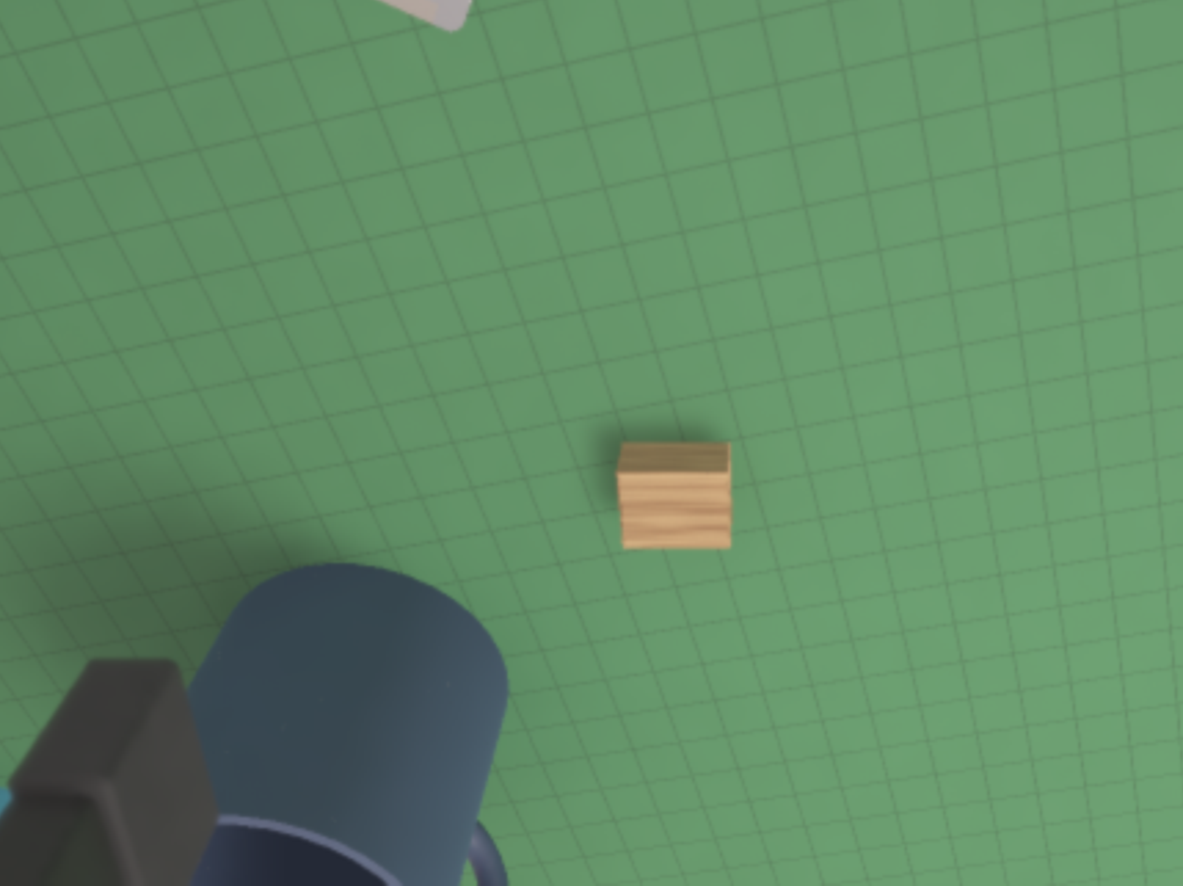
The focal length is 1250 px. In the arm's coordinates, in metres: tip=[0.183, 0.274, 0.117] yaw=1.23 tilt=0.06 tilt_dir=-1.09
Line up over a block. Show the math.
Block: at (674, 495)
Spot straight below the gripper: (765, 58)
Gap right in the image: about -0.023 m
Gap up in the image: about -0.115 m
Image right, in the arm's axes = (cos(yaw), sin(yaw)) = (cos(1.23), sin(1.23)) = (0.334, 0.942)
Image up, in the arm's axes = (-sin(yaw), cos(yaw)) = (-0.942, 0.334)
Move = gap right * image right + gap up * image up = -0.023 * (0.334, 0.942) + (-0.115) * (-0.942, 0.334) = (0.101, -0.060) m
Goal = tip + move = (0.183, 0.274) + (0.101, -0.060) = (0.284, 0.214) m
Distance to move = sqrt(0.101^2 + (-0.060)^2) = 0.117 m
Lined up before the move (within 0.02 m)? 0.117 >= 0.02, so no
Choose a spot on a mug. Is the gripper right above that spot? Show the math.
Mug: at (348, 732)
Spot straight below the gripper: (765, 58)
Gap right in the image: about -0.105 m
Gap up in the image: about -0.159 m
Image right, in the arm's axes = (cos(yaw), sin(yaw)) = (cos(1.23), sin(1.23)) = (0.334, 0.942)
Image up, in the arm's axes = (-sin(yaw), cos(yaw)) = (-0.942, 0.334)
Move = gap right * image right + gap up * image up = -0.105 * (0.334, 0.942) + (-0.159) * (-0.942, 0.334) = (0.115, -0.152) m
Goal = tip + move = (0.183, 0.274) + (0.115, -0.152) = (0.298, 0.122) m
Distance to move = sqrt(0.115^2 + (-0.152)^2) = 0.191 m
Lined up (within 0.02 m)? 0.191 >= 0.02, so no
